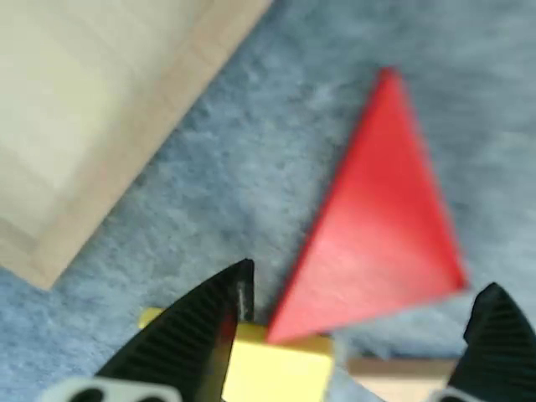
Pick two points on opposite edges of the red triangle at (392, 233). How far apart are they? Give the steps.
Actual size ≈ 4.4 cm
Edge pixels: (323, 203), (463, 265)
Apparent size = √((463 − 323)² + (265 − 203)²) = 153 px
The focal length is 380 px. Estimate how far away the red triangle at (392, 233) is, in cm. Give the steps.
Distance = focal length × actual size ÷ apparent size = 380 × 4.4 ÷ 153 = 10.9 cm
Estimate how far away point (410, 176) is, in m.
0.099
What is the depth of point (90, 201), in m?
0.109
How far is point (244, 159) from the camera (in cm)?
10.9
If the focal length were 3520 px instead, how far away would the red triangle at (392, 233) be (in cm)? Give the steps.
Distance = focal length × actual size ÷ apparent size = 3520 × 4.4 ÷ 153 = 101.2 cm
